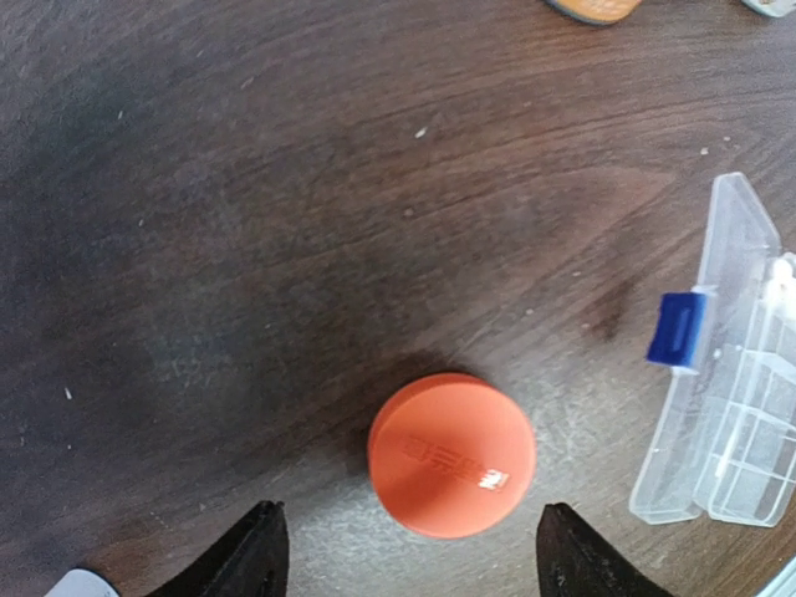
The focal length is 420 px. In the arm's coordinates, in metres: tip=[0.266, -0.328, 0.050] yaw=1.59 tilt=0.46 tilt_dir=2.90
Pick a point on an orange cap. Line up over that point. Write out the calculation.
Orange cap: at (452, 444)
Going straight down, the gripper lands at: (403, 492)
Error right in the image ~ 0.014 m
Error up in the image ~ 0.015 m
Image right, in the arm's axes = (cos(yaw), sin(yaw)) = (cos(1.59), sin(1.59)) = (-0.019, 1.000)
Image up, in the arm's axes = (-sin(yaw), cos(yaw)) = (-1.000, -0.019)
Move = error right * image right + error up * image up = 0.014 * (-0.019, 1.000) + 0.015 * (-1.000, -0.019) = (-0.015, 0.014) m
Goal = tip + move = (0.266, -0.328) + (-0.015, 0.014) = (0.251, -0.314) m
Distance to move = sqrt((-0.015)**2 + 0.014**2) = 0.021 m
Lined up already (within 0.02 m)? 0.021 >= 0.02, so no
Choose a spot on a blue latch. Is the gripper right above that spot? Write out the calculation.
Blue latch: at (673, 347)
Going straight down, the gripper lands at: (403, 492)
Error right in the image ~ 0.088 m
Error up in the image ~ 0.041 m
Image right, in the arm's axes = (cos(yaw), sin(yaw)) = (cos(1.59), sin(1.59)) = (-0.019, 1.000)
Image up, in the arm's axes = (-sin(yaw), cos(yaw)) = (-1.000, -0.019)
Move = error right * image right + error up * image up = 0.088 * (-0.019, 1.000) + 0.041 * (-1.000, -0.019) = (-0.043, 0.087) m
Goal = tip + move = (0.266, -0.328) + (-0.043, 0.087) = (0.223, -0.241) m
Distance to move = sqrt((-0.043)**2 + 0.087**2) = 0.097 m
Lined up (within 0.02 m)? 0.097 >= 0.02, so no
